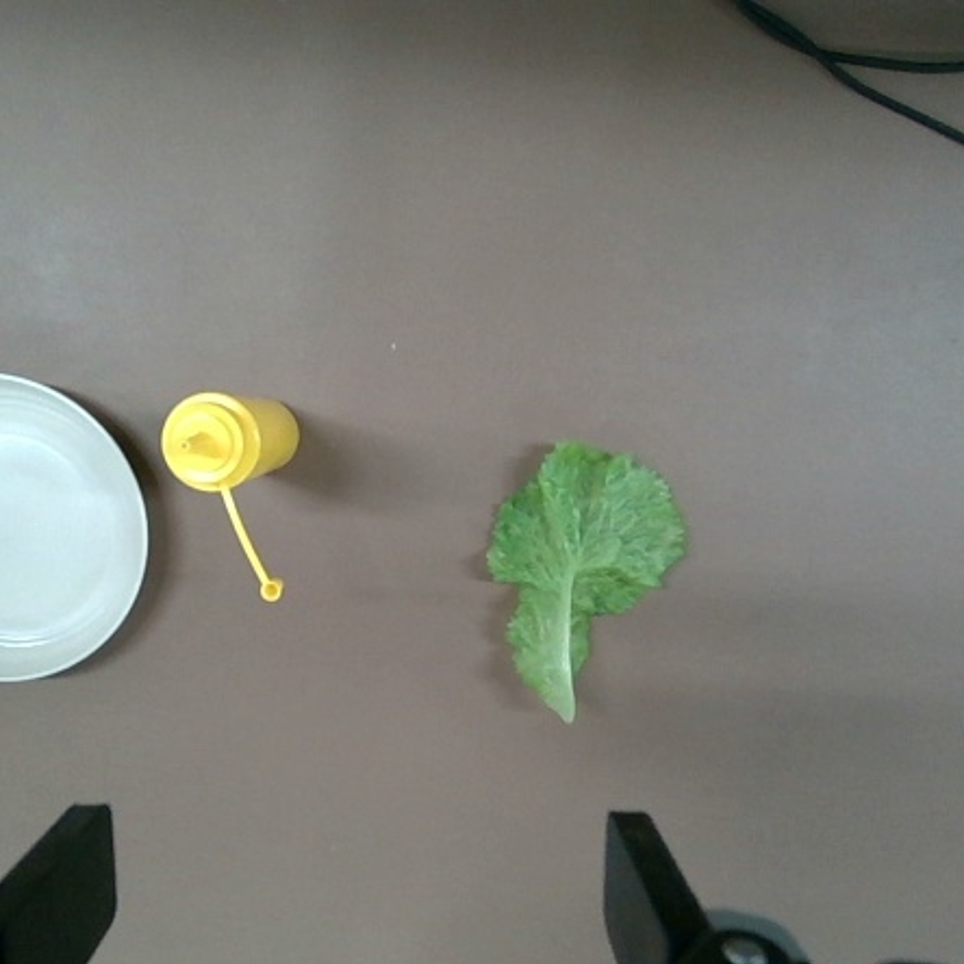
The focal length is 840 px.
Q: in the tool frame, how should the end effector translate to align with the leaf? Right: 0.118 m / up: 0.009 m.
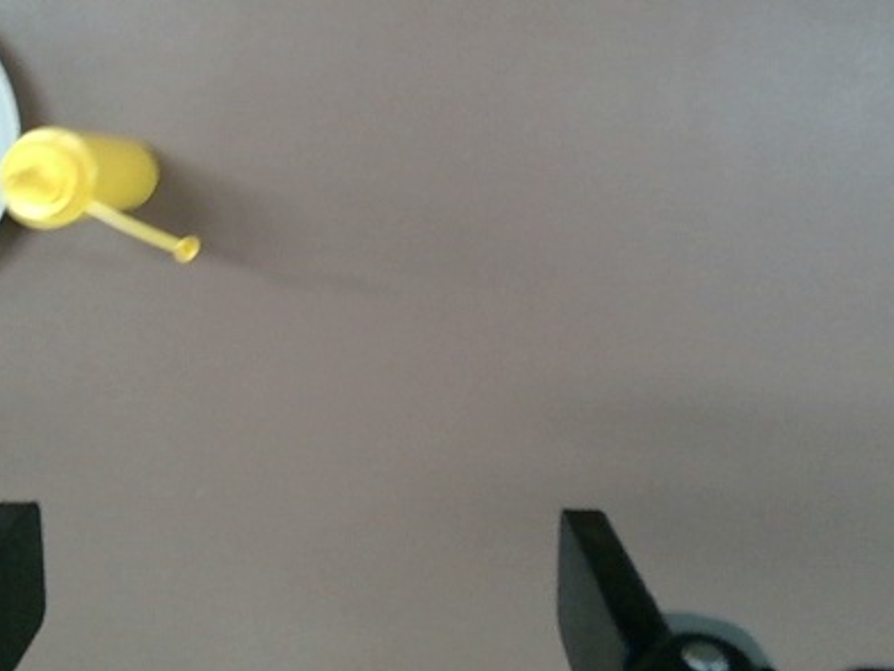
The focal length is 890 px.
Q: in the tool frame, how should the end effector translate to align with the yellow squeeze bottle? Left: 0.134 m / up: 0.045 m.
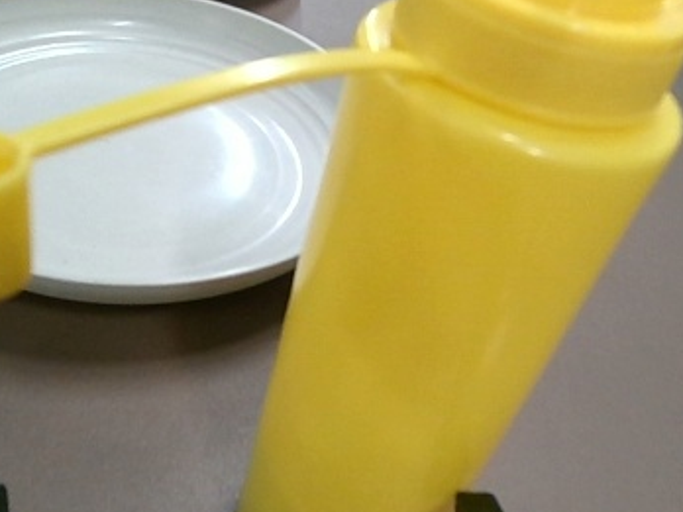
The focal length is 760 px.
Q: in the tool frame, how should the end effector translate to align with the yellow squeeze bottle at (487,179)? Right: 0.035 m / up: 0.074 m.
